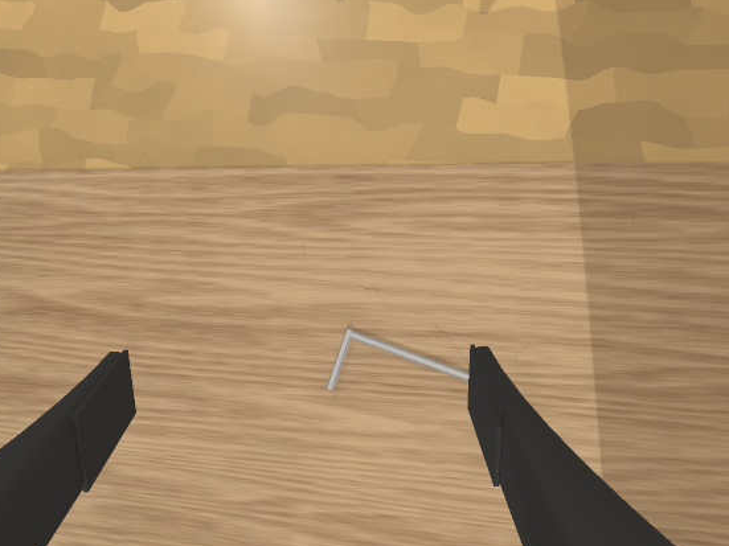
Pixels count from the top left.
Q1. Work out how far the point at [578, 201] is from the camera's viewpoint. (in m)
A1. ~0.288 m

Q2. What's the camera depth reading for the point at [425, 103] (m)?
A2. ~0.311 m

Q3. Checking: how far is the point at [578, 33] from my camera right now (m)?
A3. ~0.297 m

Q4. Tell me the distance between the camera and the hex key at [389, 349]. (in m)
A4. ~0.297 m

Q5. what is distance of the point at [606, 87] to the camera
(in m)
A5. ~0.292 m

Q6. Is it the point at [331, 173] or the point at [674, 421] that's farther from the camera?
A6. the point at [331, 173]

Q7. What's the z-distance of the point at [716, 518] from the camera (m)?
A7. ~0.263 m

